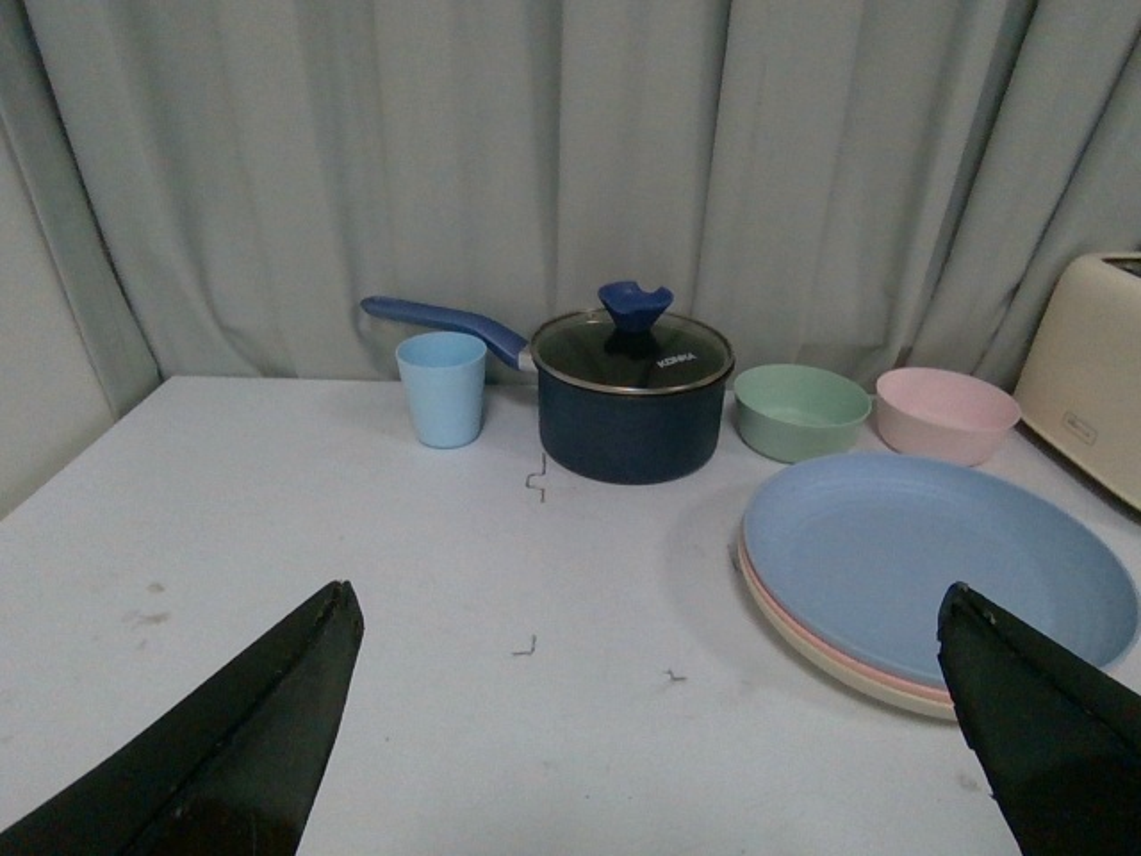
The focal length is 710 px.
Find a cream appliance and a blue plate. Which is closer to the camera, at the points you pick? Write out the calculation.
Cream appliance: pixel (1079, 384), depth ~ 60.6 cm
Blue plate: pixel (858, 539), depth ~ 51.0 cm
Depths: 51.0 < 60.6
Closer: blue plate
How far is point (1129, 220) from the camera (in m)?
0.610
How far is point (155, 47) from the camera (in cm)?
54.8
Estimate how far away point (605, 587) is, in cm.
47.9
